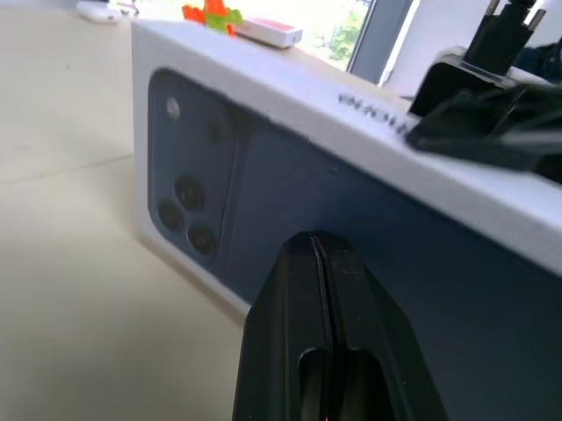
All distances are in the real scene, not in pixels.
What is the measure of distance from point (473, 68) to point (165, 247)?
0.519 feet

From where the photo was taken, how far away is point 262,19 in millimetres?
599

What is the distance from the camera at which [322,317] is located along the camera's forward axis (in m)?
0.06

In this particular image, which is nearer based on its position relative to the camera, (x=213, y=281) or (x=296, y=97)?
(x=296, y=97)

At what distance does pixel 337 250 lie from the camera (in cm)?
7.9

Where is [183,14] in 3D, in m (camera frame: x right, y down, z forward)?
(-0.155, -0.310, 0.530)

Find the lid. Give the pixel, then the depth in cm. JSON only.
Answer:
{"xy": [264, 201], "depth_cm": 10.8}

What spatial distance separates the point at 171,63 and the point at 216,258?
7.2cm

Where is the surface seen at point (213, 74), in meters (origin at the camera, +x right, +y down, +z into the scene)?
(-0.020, -0.041, 0.100)

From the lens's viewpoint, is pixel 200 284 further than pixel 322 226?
Yes

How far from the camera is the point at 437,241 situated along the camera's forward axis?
0.273ft

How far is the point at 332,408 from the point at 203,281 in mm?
98

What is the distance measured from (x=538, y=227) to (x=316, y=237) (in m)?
0.05

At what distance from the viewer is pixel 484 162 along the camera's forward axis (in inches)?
3.42

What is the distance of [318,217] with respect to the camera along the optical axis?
3.85 inches

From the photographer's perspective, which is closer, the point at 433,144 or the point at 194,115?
the point at 433,144

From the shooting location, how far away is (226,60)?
0.322ft

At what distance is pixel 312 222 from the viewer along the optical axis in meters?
0.10
